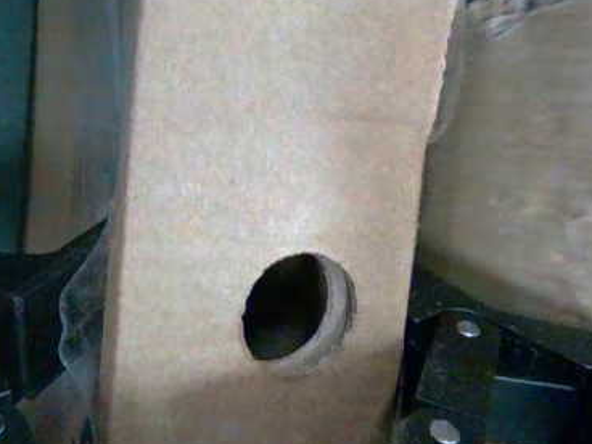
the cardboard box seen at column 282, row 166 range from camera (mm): 105
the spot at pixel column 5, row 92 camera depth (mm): 214
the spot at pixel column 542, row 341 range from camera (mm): 120
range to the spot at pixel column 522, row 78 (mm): 139
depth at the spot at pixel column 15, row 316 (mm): 108
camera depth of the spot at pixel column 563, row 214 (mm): 135
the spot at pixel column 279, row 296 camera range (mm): 120
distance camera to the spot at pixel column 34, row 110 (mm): 216
